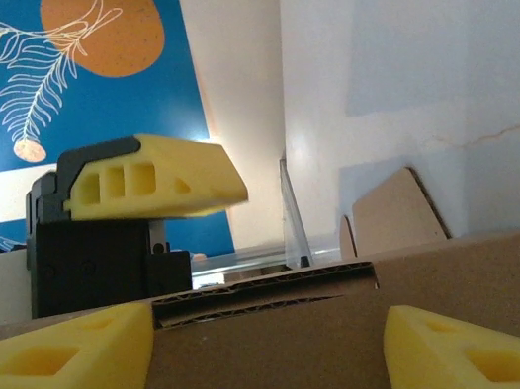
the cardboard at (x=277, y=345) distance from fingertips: 9 mm
